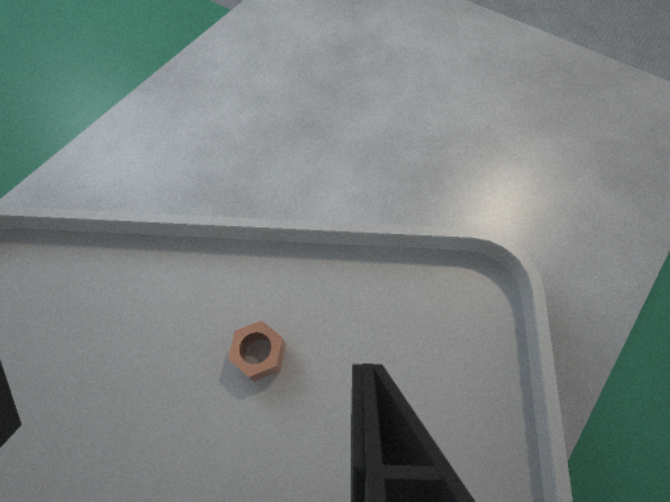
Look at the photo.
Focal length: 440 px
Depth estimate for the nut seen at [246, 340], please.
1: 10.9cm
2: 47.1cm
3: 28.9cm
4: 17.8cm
4
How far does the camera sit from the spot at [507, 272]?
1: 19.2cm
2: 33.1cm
1
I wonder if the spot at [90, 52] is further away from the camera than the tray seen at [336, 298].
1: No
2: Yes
2
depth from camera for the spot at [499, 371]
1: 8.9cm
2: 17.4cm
2
